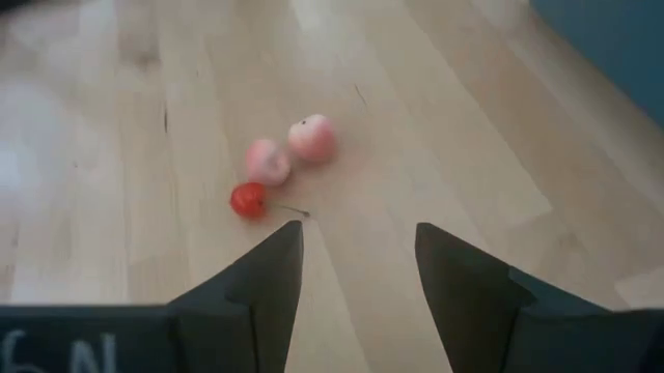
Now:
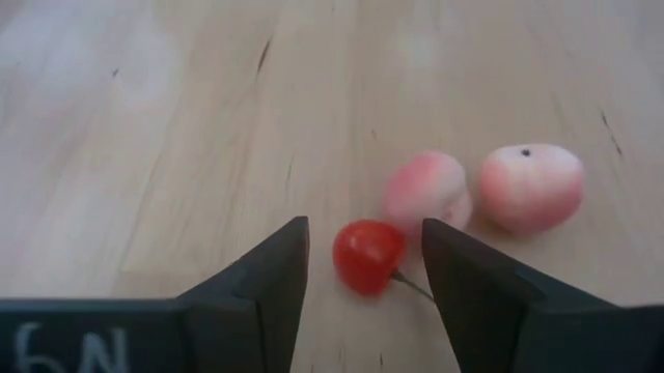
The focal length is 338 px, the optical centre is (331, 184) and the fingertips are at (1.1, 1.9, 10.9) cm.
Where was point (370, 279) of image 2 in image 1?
[251, 210]
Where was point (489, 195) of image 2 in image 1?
[294, 149]
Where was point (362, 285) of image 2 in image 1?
[249, 215]
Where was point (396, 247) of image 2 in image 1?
[258, 190]
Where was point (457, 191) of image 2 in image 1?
[271, 153]
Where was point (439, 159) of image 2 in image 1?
[259, 142]
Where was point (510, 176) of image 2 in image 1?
[297, 137]
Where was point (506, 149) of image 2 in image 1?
[295, 124]
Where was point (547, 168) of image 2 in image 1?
[311, 127]
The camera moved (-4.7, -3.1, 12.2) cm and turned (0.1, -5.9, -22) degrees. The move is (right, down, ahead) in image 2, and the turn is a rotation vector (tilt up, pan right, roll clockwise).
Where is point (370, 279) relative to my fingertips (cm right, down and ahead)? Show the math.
In image 1: (251, 210)
Lens distortion: small
With the camera's turn undone = (251, 210) rotated by (-0.1, 5.9, 22) degrees = (282, 185)
Shift in y = 185 - 279 = -94 px
Pixels from centre = 185 - 184 = 1 px
Depth = (focal length * move down - pixels from centre * move ahead) / shift = (338 * (-3.1) - 1 * 12.2) / (-94) = (-1047.8 - 12.2) / (-94) = -1060 / (-94) = 11.3 cm
Right of the camera = (x - centre x) * depth / focal length = (370 - 331) * 11.3 / 338 = 1.3 cm
Down from the camera = (y - centre y) * depth / focal length = (279 - 184) * 11.3 / 338 = 3.2 cm
From the fingertips = (right, down, depth) - fingertips = (1.3, 3.2, 11.3) - (1.1, 1.9, 10.9) = (0.2, 1.3, 0.4) cm
Between the fingers? maybe
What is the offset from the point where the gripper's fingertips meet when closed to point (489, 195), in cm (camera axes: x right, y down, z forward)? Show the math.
In image 1: (294, 149)
Lens distortion: small
With the camera's turn undone = (294, 149) rotated by (-0.1, 5.9, 22) degrees = (344, 145)
Shift in x = 344 - 489 = -145 px
Pixels from centre = 344 - 331 = 13 px
Depth = (focal length * move right - pixels from centre * move ahead) / shift = (338 * (-4.7) - 13 * 12.2) / (-145) = (-1588.6 - 158.6) / (-145) = -1747.2 / (-145) = 12.0 cm
Right of the camera = (x - centre x) * depth / focal length = (489 - 331) * 12.0 / 338 = 5.6 cm
Down from the camera = (y - centre y) * depth / focal length = (195 - 184) * 12.0 / 338 = 0.4 cm
From the fingertips = (right, down, depth) - fingertips = (5.6, 0.4, 12.0) - (1.1, 1.9, 10.9) = (4.5, -1.5, 1.1) cm
Between the fingers? no
